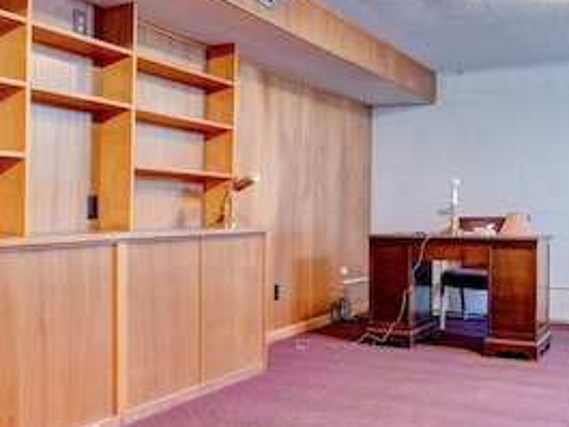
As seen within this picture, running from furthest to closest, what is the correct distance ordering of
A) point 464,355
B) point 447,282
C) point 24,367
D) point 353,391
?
point 447,282 → point 464,355 → point 353,391 → point 24,367

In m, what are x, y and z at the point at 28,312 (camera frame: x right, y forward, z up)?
(-1.00, 2.66, -0.39)

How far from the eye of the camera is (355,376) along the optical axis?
4143 millimetres

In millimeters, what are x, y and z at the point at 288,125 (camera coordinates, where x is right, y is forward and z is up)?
(25, 5606, 701)

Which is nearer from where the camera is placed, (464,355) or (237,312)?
(237,312)

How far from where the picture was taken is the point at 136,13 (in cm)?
375

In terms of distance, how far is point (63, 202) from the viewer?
3494 mm

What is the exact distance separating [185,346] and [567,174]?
13.6 ft

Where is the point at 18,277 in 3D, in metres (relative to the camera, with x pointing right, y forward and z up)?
(-1.02, 2.62, -0.25)

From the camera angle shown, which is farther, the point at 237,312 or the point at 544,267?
the point at 544,267

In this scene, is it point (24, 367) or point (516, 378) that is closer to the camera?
point (24, 367)

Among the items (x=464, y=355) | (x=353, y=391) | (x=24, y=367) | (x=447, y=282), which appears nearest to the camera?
(x=24, y=367)

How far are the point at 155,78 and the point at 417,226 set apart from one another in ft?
11.4

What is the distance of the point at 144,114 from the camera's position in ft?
12.8

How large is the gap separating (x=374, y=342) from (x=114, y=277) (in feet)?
8.39

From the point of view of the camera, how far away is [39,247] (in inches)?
107

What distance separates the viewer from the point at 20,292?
263cm

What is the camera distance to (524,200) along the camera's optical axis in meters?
6.45

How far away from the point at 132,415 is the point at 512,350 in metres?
2.73

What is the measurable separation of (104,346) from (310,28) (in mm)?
2404

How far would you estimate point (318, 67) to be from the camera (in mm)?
5171

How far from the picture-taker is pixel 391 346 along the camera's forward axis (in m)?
5.06

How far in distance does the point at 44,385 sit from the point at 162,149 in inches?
74.6
